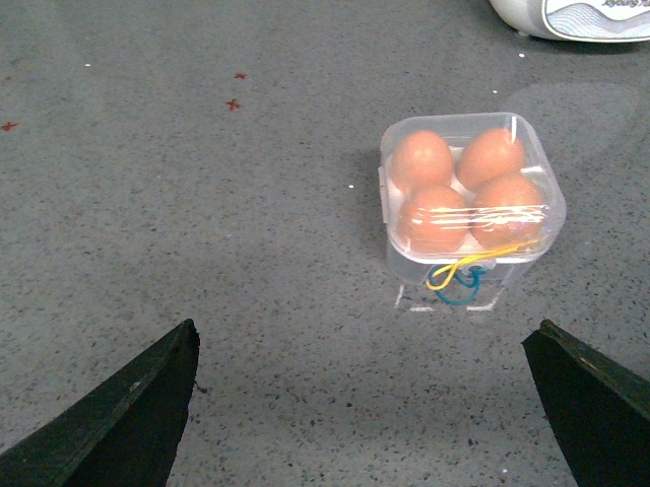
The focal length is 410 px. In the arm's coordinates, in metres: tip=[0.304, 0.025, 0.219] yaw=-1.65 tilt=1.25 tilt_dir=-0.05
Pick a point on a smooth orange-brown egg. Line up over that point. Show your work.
Smooth orange-brown egg: at (493, 154)
Spot straight below the gripper: (361, 469)
Gap right in the picture ≈ 0.091 m
Gap up in the picture ≈ 0.163 m
Picture right, in the arm's axes = (cos(yaw), sin(yaw)) = (cos(-1.65), sin(-1.65)) = (-0.079, -0.997)
Picture up, in the arm's axes = (-sin(yaw), cos(yaw)) = (0.997, -0.079)
Move = gap right × picture right + gap up × picture up = 0.091 × (-0.079, -0.997) + 0.163 × (0.997, -0.079) = (0.155, -0.104) m
Goal = tip + move = (0.304, 0.025) + (0.155, -0.104) = (0.459, -0.079) m
Length of the move = √(0.155² + (-0.104)²) = 0.187 m
Lined up before moving (within 0.02 m)? 0.187 ≥ 0.02, so no
